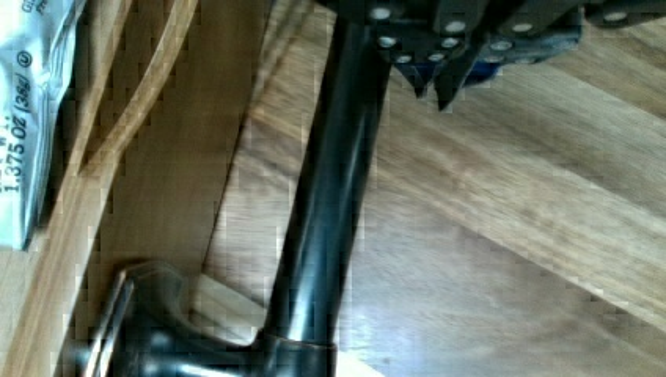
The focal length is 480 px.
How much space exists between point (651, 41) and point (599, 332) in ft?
0.443

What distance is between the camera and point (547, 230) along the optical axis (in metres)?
0.214

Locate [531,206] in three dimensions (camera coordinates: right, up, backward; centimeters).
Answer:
(8.5, -1.0, -21.6)

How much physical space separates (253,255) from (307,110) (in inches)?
2.73

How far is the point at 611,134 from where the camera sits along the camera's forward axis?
221 mm

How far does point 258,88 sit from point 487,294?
5.41 inches

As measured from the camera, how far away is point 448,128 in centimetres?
22.1

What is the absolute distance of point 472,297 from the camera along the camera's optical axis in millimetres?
209

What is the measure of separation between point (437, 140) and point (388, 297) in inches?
2.90

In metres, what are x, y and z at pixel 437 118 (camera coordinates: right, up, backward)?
(0.044, 0.030, -0.222)

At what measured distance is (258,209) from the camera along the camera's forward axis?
0.215 meters

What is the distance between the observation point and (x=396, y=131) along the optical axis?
8.71 inches

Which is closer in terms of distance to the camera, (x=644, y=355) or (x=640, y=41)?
(x=644, y=355)

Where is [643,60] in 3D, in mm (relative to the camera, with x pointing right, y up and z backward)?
(140, 57, -225)

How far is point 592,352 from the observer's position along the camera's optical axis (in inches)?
8.06

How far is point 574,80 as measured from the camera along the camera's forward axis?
22.5cm

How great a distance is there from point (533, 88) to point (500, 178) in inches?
1.78

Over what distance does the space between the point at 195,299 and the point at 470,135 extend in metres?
0.142

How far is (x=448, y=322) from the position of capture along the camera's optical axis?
0.207m
